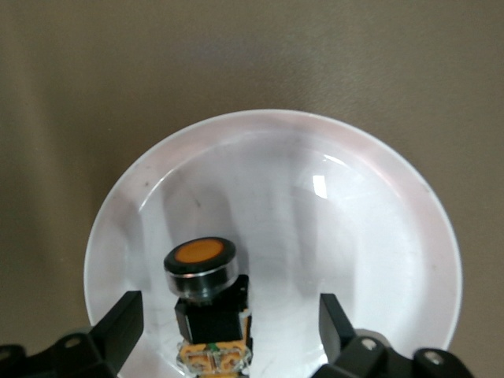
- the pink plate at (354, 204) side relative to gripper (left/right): right
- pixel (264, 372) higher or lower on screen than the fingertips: lower
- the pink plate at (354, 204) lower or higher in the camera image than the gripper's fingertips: higher
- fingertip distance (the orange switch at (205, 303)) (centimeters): 2.8
